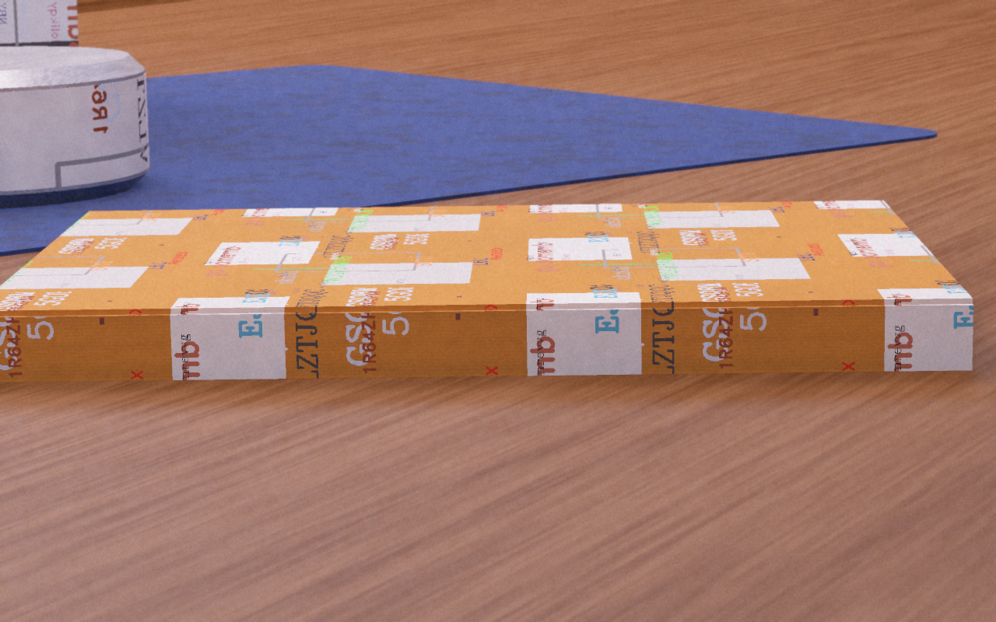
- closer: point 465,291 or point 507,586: Point 507,586
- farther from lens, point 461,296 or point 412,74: Point 412,74
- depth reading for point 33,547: 34.3 centimetres
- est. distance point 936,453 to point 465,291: 10.4 centimetres
